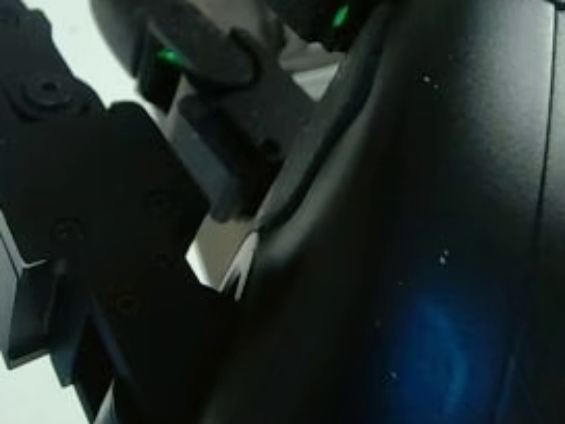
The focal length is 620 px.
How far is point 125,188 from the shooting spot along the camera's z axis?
80 millimetres

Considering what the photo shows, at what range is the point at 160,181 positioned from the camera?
82 millimetres

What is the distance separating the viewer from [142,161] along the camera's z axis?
3.27 inches

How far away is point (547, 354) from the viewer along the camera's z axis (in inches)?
2.24

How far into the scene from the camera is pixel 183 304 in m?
0.07

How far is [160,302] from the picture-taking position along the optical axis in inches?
2.88

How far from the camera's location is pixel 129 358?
0.226ft

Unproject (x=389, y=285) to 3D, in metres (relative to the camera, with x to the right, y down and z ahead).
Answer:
(0.009, 0.006, 0.056)

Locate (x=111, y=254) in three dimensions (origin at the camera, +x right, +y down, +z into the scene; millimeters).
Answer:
(-20, 5, 74)

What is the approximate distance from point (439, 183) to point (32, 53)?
62mm

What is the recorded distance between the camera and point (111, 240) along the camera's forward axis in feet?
0.25

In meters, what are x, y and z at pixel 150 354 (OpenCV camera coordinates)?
(-0.014, 0.015, 0.070)

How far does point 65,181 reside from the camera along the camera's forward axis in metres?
0.08
